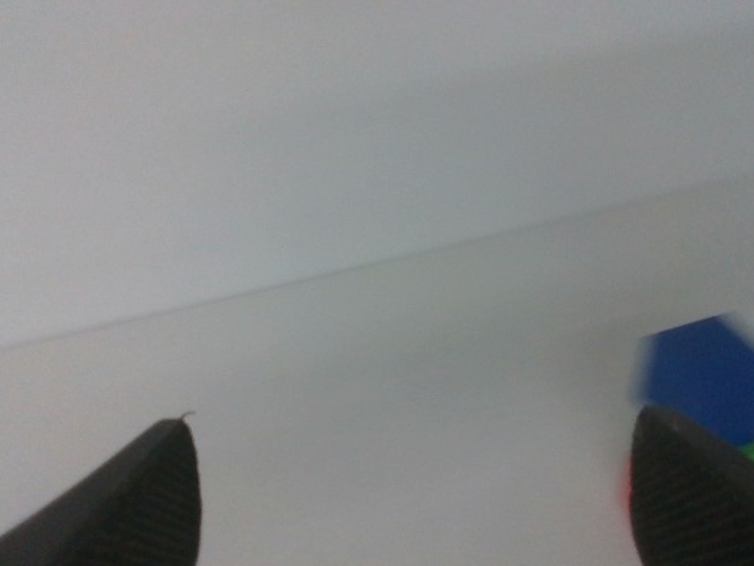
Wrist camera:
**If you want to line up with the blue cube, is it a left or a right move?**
right

